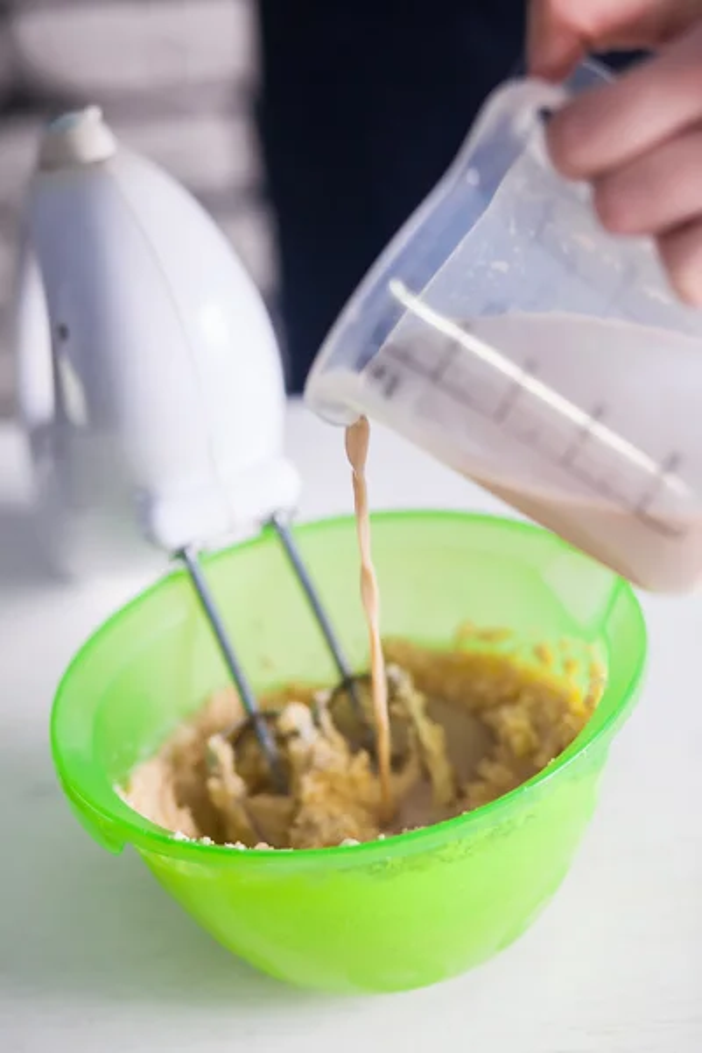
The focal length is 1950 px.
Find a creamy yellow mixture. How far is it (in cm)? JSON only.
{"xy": [336, 762], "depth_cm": 77.7}
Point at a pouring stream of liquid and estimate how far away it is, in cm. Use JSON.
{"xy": [371, 604], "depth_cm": 75.3}
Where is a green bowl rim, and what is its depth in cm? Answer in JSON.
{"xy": [372, 846], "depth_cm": 63.7}
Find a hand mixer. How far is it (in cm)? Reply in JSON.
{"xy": [148, 376], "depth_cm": 87.6}
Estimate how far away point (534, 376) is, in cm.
65.2
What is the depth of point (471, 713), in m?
0.81
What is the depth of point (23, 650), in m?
0.91
